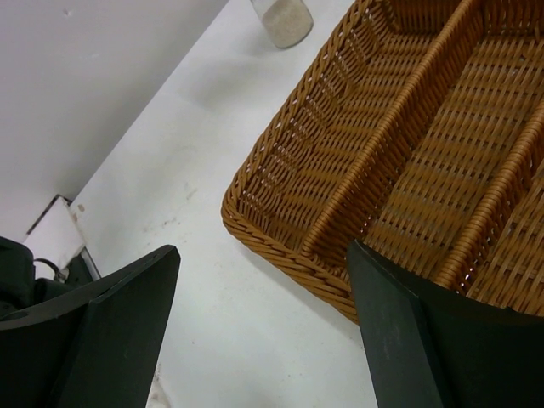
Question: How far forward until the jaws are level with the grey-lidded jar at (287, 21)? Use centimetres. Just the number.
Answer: 37.3

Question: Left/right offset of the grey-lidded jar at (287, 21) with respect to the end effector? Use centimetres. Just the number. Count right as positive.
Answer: 2.6

